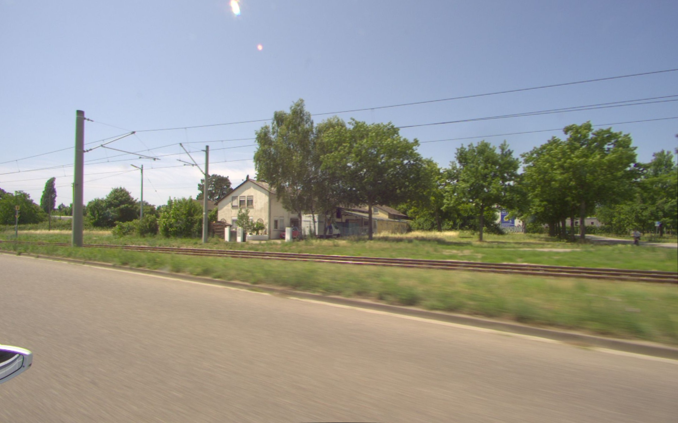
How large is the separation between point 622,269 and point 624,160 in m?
21.5

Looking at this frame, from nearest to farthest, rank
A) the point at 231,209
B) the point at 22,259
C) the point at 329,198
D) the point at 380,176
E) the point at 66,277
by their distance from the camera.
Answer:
the point at 66,277 < the point at 22,259 < the point at 380,176 < the point at 329,198 < the point at 231,209

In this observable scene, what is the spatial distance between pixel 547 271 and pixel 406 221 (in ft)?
186

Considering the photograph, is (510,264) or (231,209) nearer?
(510,264)

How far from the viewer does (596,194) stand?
35.6 m

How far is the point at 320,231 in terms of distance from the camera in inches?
1511

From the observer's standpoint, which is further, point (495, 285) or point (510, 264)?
point (510, 264)

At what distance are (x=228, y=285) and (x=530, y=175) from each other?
3521 cm

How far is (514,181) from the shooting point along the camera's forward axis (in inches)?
1272

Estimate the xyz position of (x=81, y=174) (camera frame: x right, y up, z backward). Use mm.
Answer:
(-13670, 2227, -18335)

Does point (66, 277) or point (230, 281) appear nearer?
point (230, 281)

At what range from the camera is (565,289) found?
21.6 feet

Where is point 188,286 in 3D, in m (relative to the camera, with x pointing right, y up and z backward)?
(-3.47, -1.50, -7.95)

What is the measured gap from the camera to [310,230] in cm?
3438

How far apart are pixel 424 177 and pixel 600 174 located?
646 inches

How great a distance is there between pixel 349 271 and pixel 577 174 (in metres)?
35.9

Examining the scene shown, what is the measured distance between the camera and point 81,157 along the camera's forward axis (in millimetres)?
18329

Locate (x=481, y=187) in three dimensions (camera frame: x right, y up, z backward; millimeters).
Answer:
(13980, 2914, -34183)

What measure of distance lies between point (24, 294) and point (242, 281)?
4217 mm

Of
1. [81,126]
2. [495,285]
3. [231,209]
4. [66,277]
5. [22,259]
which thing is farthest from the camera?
[231,209]

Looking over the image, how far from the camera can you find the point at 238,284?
7.75 m

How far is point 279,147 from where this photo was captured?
101 ft

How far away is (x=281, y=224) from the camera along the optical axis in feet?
145
